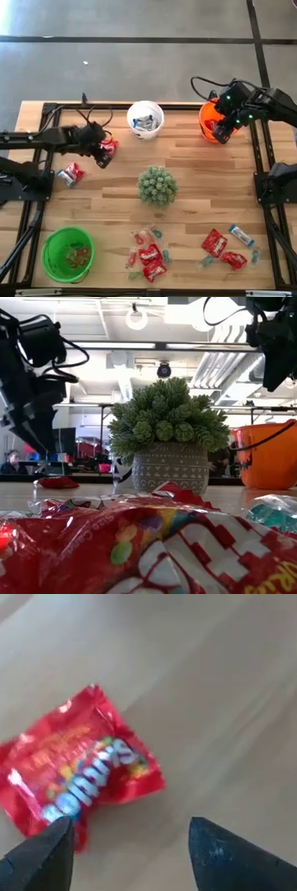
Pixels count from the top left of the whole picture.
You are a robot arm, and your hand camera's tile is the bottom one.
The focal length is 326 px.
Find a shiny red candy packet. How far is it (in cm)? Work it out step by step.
Position in the image: (70, 775)
Endpoints: (10, 819), (130, 729)
Apparent size = sqrt((130 - 10)^2 + (819 - 729)^2) = 150 px
Real size: about 7.6 cm
Depth = focal length * real size / apparent size = 326 * 7.6 / 150 = 16.5 cm
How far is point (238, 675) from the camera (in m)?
0.191
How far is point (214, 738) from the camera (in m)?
0.185
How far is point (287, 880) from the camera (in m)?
0.065
